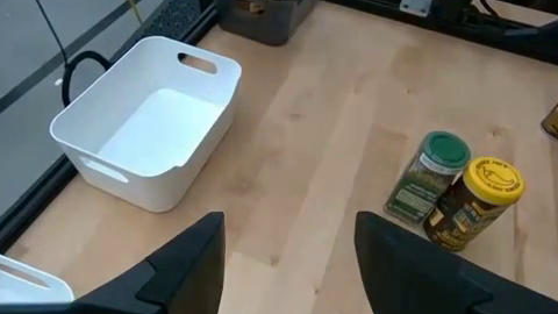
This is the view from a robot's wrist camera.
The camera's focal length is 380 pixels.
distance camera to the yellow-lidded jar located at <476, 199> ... 13.8 in
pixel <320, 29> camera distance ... 26.3 in
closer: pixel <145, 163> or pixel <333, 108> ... pixel <145, 163>
